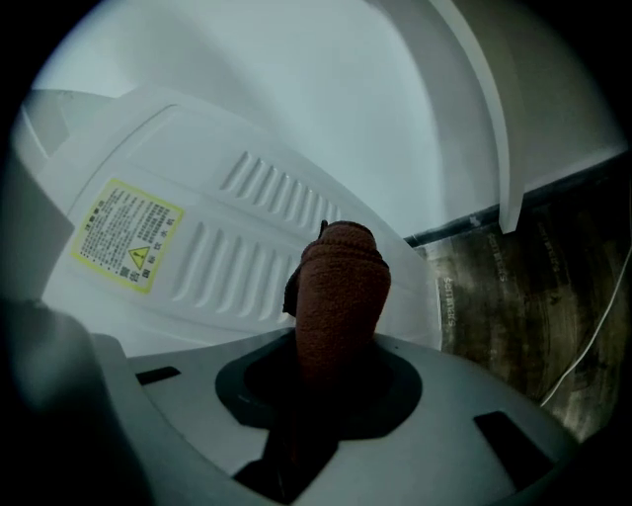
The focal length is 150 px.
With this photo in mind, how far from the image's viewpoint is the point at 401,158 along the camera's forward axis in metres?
0.271

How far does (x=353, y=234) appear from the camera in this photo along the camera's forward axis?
0.290 ft

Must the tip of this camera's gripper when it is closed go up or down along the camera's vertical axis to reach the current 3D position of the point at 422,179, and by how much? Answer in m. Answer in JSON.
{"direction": "up", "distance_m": 0.238}

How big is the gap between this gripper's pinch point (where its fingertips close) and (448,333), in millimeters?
576

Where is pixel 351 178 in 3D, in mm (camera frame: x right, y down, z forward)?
(79, -190, 344)

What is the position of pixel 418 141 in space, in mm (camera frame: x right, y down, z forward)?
(200, -228, 227)

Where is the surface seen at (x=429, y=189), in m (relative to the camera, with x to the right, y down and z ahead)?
(0.288, -0.171, 0.322)

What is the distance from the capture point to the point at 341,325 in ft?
0.234

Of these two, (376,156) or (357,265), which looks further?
(376,156)

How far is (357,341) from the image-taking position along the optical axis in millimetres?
73

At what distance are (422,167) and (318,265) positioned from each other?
37.2 centimetres

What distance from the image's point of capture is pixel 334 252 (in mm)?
79

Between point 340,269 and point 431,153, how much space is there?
0.361 m

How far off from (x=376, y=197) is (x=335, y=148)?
176mm

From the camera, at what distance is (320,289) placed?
0.241ft

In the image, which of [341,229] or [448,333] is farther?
[448,333]

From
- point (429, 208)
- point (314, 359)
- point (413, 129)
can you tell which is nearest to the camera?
point (314, 359)

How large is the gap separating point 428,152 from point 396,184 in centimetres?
10.9

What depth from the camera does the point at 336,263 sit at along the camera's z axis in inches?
2.93

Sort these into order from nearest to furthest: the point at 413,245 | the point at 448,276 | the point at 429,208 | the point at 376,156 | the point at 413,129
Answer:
the point at 413,129 → the point at 376,156 → the point at 429,208 → the point at 448,276 → the point at 413,245

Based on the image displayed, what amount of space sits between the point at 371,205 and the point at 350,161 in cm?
15.5

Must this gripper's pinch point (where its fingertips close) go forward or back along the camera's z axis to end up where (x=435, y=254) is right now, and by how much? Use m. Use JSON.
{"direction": "forward", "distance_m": 0.405}

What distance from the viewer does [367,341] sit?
7.5 cm

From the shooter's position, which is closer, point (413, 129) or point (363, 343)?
point (363, 343)

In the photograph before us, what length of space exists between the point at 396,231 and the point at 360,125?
38.9cm

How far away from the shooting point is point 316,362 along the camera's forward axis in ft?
0.237

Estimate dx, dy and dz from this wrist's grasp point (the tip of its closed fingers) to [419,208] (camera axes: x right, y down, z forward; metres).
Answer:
(0.305, -0.192, 0.281)
